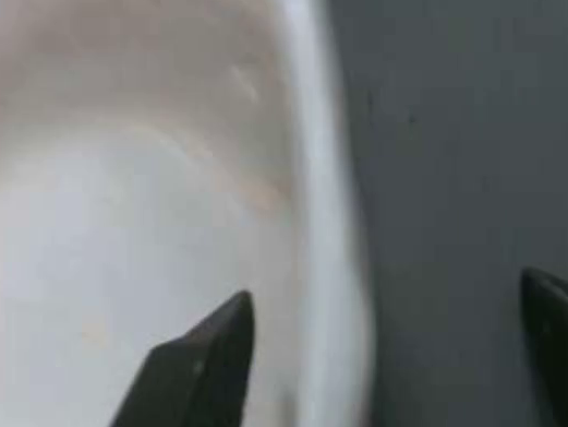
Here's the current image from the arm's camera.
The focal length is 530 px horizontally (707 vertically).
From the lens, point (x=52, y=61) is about 18 centimetres away.
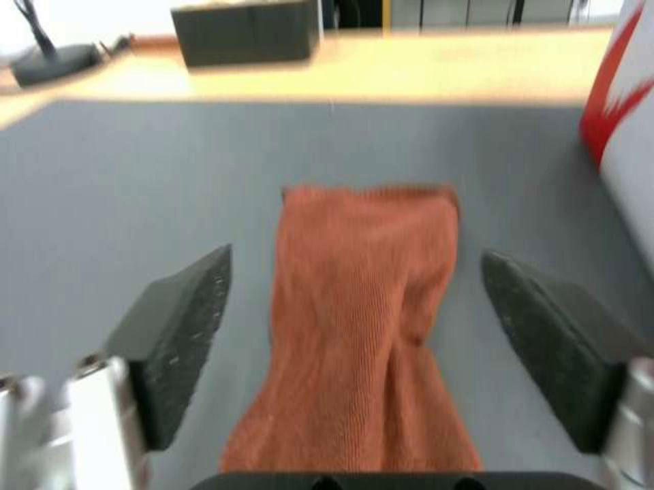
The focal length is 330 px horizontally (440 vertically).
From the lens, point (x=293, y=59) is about 56 centimetres away.
